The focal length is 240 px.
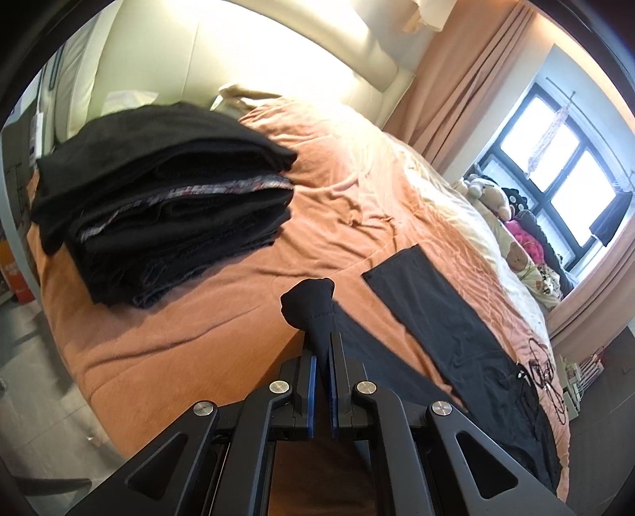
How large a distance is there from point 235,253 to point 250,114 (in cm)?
35.2

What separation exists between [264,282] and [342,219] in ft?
0.817

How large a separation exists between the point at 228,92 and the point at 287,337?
0.563 metres

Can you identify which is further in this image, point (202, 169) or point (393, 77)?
point (393, 77)

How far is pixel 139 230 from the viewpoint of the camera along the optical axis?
13.5 cm

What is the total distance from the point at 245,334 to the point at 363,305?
18.1 cm

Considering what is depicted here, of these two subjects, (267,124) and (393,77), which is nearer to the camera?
(267,124)

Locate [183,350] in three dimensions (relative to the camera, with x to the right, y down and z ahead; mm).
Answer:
(-118, 68, 180)

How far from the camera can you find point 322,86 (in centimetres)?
77.6

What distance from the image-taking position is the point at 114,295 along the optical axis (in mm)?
141

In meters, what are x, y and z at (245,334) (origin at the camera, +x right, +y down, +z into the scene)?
(-0.073, 0.061, 0.226)

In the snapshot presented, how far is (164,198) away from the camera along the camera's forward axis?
144 mm

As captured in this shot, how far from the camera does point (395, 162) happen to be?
79.0 centimetres

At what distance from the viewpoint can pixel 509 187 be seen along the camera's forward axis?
1.632m

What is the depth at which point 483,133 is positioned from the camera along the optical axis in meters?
1.041

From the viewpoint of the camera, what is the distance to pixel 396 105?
4.168ft

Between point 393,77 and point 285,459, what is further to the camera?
point 393,77
